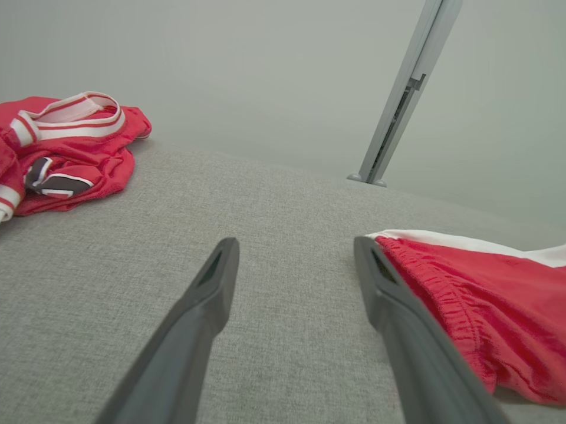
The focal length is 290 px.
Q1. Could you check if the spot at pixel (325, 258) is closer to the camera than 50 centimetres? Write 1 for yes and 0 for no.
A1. 1

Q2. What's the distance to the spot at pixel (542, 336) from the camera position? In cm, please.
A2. Estimated at 18.7 centimetres.

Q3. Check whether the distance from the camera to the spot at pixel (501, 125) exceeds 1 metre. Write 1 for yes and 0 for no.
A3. 0

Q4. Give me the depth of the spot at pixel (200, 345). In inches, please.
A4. Roughly 2.7 inches from the viewpoint.

